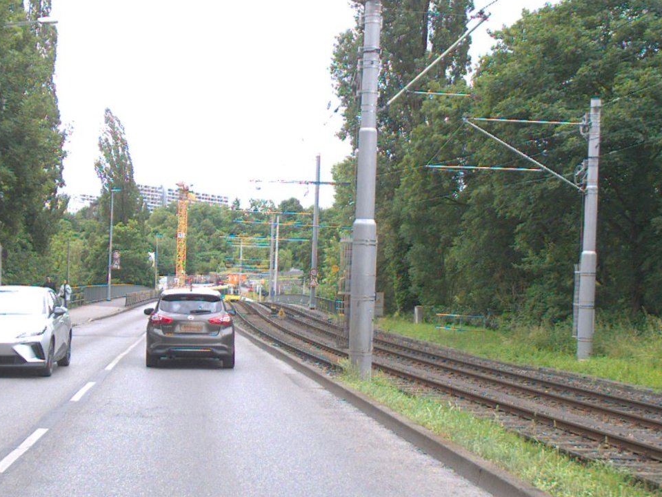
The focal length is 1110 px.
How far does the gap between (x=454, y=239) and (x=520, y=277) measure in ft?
13.4

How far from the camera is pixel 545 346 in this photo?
3646cm

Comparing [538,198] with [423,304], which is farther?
[423,304]

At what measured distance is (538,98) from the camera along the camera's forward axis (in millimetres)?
37698

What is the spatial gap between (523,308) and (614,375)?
2041cm

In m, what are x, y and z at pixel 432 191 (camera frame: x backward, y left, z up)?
(-54.28, -4.80, 2.57)

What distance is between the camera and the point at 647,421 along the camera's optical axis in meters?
20.1

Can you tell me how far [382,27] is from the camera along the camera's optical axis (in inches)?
796

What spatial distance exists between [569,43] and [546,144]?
11.2 ft

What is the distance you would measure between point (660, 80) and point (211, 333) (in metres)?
19.1

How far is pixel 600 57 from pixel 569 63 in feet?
3.34

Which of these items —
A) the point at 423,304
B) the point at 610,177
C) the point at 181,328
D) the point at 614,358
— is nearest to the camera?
the point at 181,328

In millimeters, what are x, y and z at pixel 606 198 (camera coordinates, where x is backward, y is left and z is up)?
(-39383, -9365, 1611)

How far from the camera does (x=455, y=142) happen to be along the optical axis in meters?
51.7

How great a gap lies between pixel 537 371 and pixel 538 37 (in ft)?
42.9

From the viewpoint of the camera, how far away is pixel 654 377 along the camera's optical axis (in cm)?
2675

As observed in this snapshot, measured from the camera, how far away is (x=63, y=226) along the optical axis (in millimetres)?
70954

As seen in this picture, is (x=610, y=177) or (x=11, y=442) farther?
(x=610, y=177)

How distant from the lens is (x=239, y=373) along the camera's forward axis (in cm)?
2014

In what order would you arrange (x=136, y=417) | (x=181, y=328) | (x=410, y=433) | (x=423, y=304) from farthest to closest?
(x=423, y=304) > (x=181, y=328) > (x=136, y=417) > (x=410, y=433)

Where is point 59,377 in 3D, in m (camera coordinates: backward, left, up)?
(-18.62, 4.63, -2.10)

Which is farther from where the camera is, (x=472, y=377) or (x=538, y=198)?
(x=538, y=198)

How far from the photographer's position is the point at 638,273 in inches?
1524
